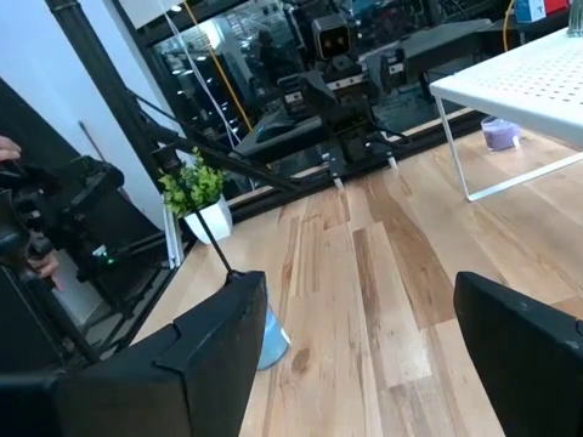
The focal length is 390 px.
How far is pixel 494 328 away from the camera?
0.081 metres

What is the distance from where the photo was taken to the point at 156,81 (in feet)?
10.229

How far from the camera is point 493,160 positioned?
0.556m

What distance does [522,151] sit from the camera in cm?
54.3

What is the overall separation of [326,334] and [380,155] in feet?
1.451

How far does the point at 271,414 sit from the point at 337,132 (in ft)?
1.712

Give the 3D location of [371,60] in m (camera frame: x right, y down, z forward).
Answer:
(0.111, -0.221, 0.540)

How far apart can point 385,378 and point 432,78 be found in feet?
3.037

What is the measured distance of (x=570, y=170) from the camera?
1.452 ft

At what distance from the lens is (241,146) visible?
45.87 inches

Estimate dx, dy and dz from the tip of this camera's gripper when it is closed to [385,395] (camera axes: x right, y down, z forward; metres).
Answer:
(0.048, 0.112, 0.178)

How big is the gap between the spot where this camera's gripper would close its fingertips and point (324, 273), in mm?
379

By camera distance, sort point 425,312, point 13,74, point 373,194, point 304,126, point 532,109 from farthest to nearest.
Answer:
point 13,74 > point 304,126 > point 373,194 > point 425,312 > point 532,109

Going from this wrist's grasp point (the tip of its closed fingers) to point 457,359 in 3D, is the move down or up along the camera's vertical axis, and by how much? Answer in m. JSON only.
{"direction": "down", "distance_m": 0.088}

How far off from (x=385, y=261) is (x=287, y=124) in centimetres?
73.6

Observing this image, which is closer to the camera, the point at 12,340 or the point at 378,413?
the point at 378,413

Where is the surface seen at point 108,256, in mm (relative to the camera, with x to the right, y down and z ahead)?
(-440, 93, 1000)

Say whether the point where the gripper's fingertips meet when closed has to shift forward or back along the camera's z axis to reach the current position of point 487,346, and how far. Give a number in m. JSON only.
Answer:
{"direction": "back", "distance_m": 0.023}

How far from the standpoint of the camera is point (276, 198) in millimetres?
788

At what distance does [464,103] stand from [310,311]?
0.853 ft

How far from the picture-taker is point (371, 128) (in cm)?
72.6

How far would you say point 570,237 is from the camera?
1.127 ft

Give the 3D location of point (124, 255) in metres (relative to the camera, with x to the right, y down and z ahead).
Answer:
(-0.399, 0.089, 0.992)

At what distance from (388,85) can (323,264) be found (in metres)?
0.266

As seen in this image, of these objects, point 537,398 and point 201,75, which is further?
point 201,75

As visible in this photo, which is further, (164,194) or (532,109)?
(164,194)

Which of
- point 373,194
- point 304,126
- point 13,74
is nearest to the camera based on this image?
point 373,194
